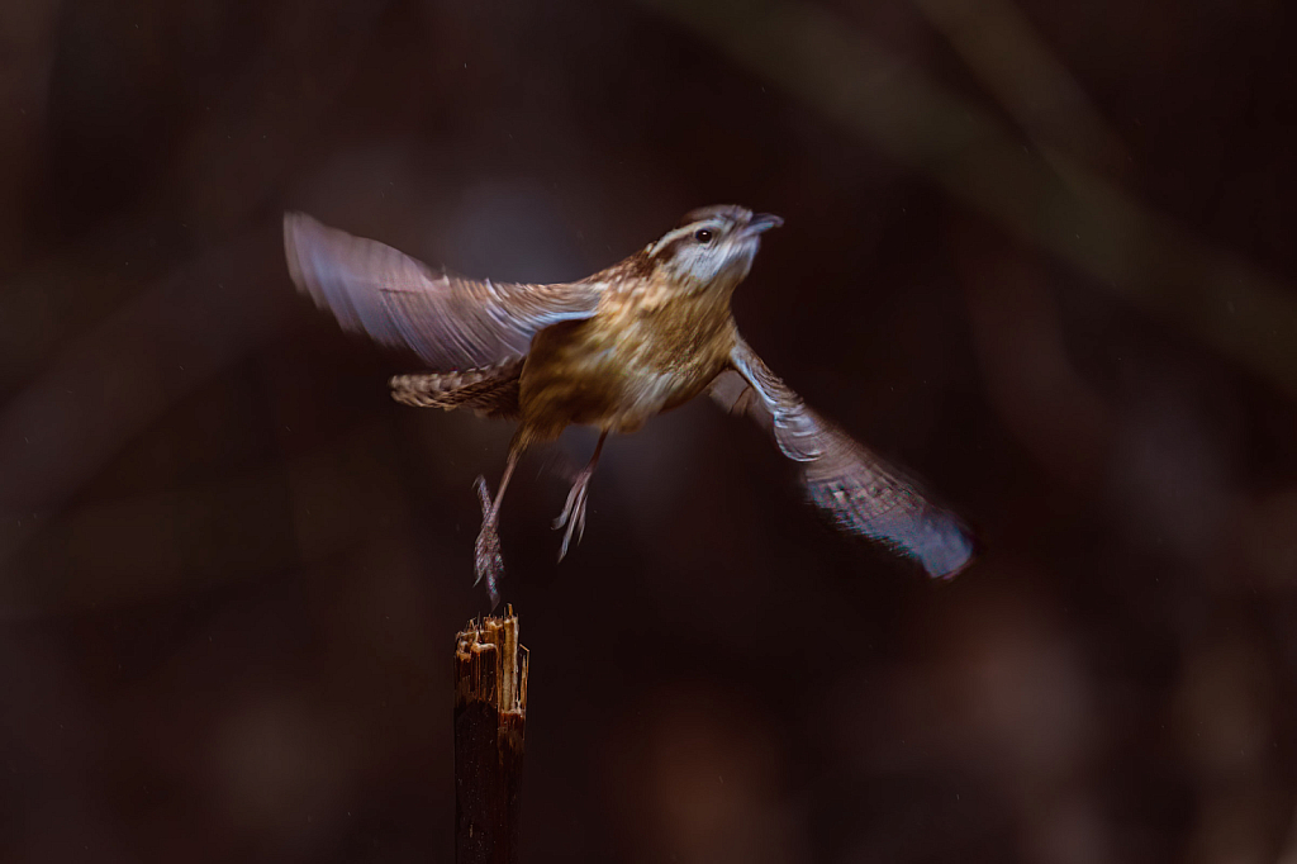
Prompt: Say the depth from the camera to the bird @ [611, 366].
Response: 35.7 centimetres

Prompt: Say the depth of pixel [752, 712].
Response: 49.1 centimetres

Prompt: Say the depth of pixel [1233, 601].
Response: 53.2 centimetres

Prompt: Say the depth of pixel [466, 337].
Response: 35.5 centimetres

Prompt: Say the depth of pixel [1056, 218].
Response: 49.4 centimetres

